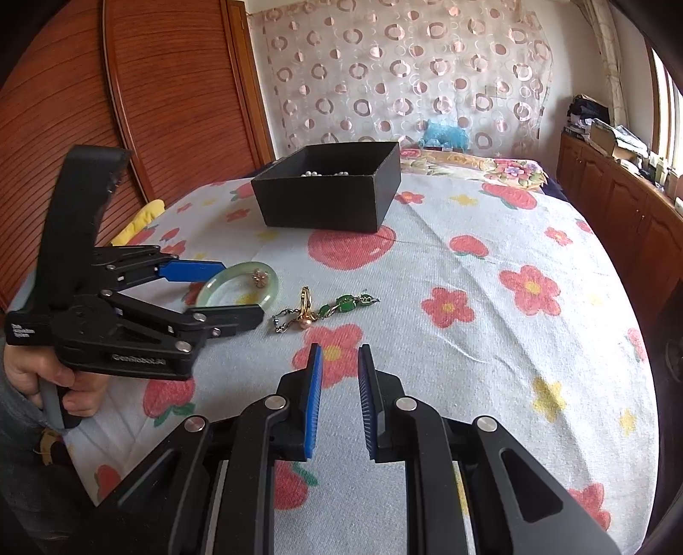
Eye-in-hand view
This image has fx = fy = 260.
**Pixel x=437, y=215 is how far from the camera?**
0.25 m.

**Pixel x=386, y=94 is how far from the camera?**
1.58 m.

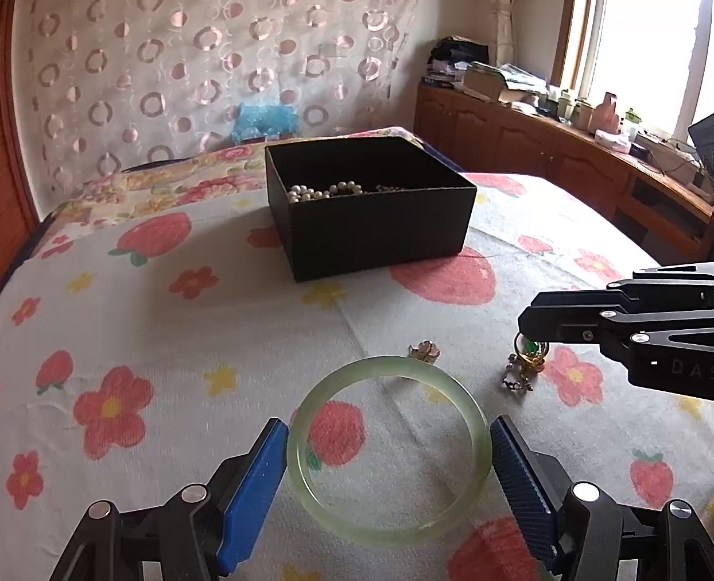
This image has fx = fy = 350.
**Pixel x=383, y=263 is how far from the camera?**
0.24 m.

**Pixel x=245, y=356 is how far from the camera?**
0.18 m.

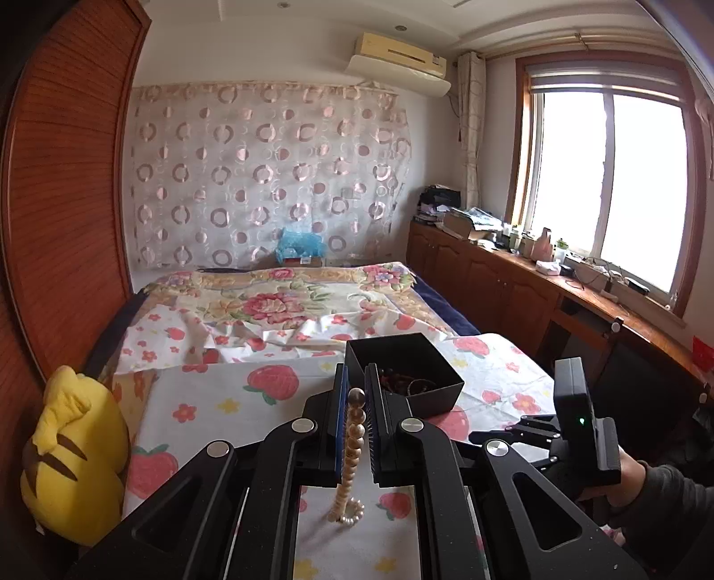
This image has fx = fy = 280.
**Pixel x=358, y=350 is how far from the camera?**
0.40 m.

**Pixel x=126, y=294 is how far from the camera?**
0.93 m.

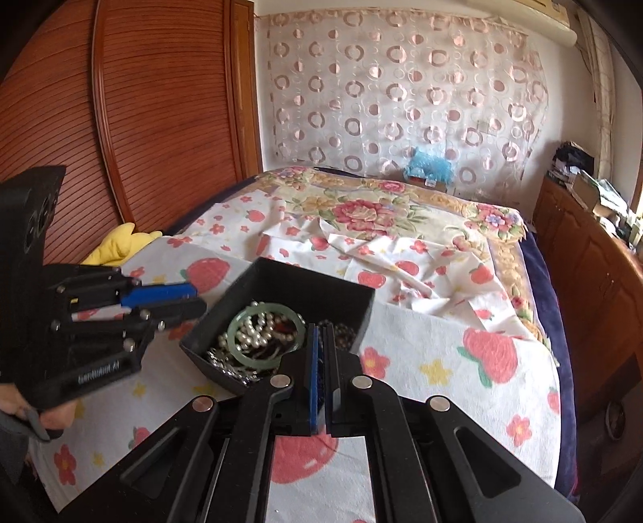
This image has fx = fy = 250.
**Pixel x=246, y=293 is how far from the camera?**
0.25 m.

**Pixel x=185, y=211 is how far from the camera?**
0.99 m.

